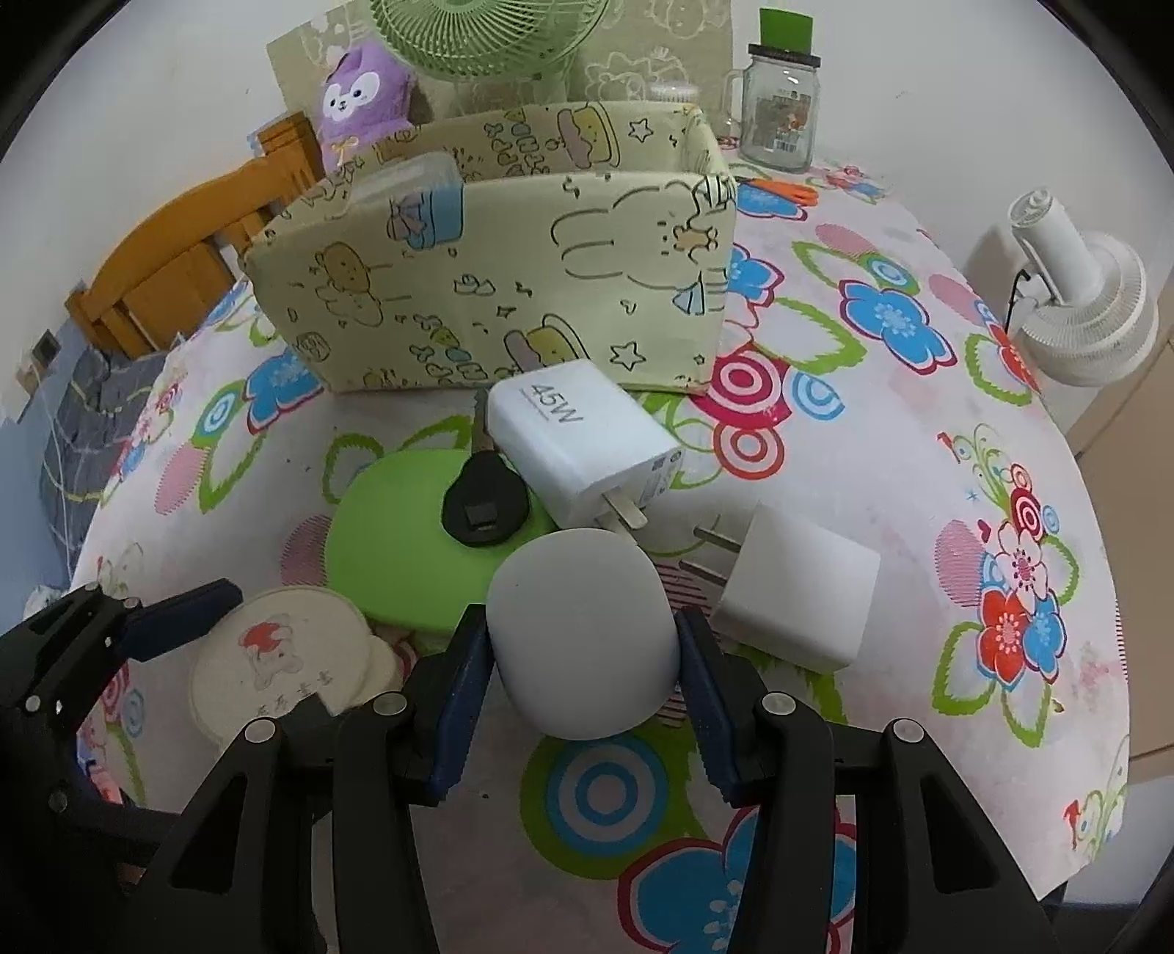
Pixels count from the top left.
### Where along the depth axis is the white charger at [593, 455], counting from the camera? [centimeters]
13.7 centimeters

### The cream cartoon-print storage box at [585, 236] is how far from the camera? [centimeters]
12.2 centimeters

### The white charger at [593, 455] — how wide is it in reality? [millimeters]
65 millimeters

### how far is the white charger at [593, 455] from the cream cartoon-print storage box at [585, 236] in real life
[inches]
2.7 inches

